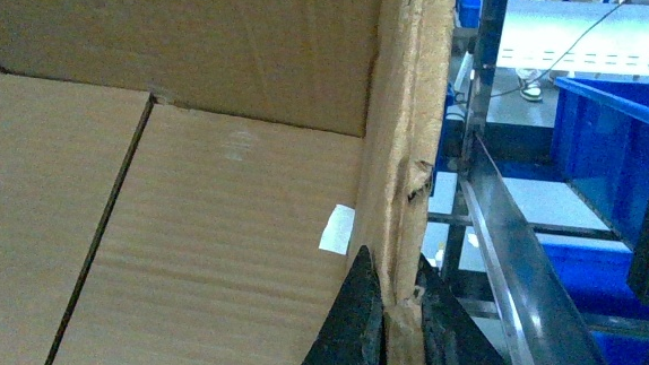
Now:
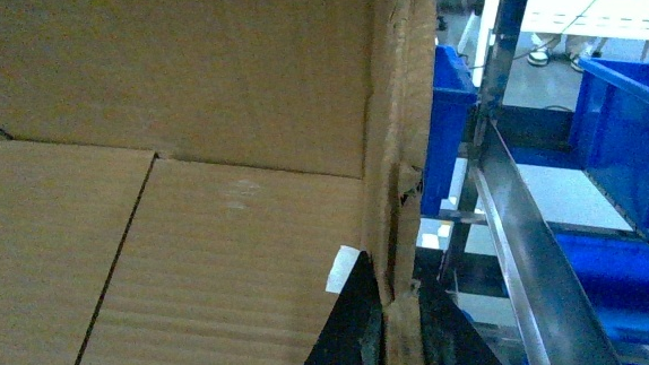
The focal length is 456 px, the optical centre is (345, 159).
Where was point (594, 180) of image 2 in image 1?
[573, 188]
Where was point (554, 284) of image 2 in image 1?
[521, 253]
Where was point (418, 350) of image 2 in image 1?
on the gripper
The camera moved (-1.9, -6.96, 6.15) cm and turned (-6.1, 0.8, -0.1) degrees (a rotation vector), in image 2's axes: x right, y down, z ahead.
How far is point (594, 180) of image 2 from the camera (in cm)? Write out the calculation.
Same point in image 1: (573, 188)
Lens distortion: small
Corrected for the turn = (573, 188) rotated by (6.1, -0.8, 0.1) degrees = (565, 140)
Parallax in y = 140 - 180 = -40 px
Pixels from centre = 140 - 159 = -19 px
Depth = (focal length * move down - pixels from centre * move ahead) / parallax = (456 * (-6.96) - (-19) * 6.15) / (-40) = (-3173.76 - (-116.85)) / (-40) = -3056.91 / (-40) = 76.4 cm
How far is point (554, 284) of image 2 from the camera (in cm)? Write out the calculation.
Same point in image 1: (521, 253)
Lens distortion: small
Corrected for the turn = (521, 253) rotated by (6.1, -0.8, 0.1) degrees = (511, 203)
Parallax in y = 203 - 284 = -81 px
Pixels from centre = 203 - 159 = 44 px
Depth = (focal length * move down - pixels from centre * move ahead) / parallax = (456 * (-6.96) - 44 * 6.15) / (-81) = (-3173.76 - 270.6) / (-81) = -3444.36 / (-81) = 42.5 cm
